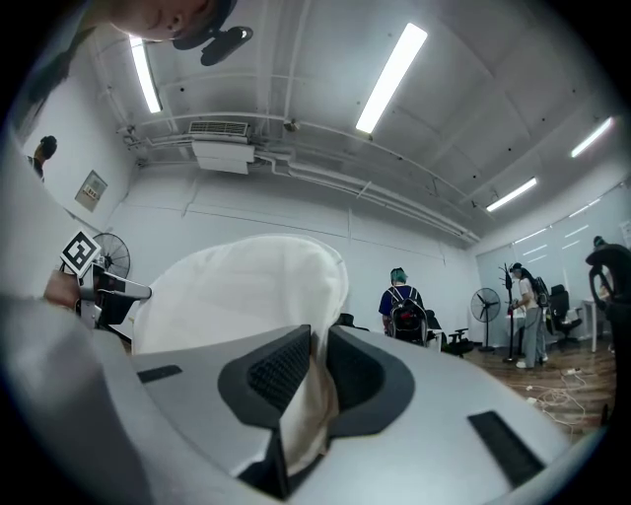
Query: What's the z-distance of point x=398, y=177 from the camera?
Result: Somewhere near 243 cm.
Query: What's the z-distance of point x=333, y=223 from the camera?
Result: Somewhere near 233 cm.
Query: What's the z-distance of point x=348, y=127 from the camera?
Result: Somewhere near 191 cm.
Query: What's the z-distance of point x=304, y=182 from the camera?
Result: Somewhere near 246 cm.
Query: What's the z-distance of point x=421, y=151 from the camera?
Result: Somewhere near 208 cm.
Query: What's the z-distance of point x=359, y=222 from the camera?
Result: Somewhere near 246 cm.
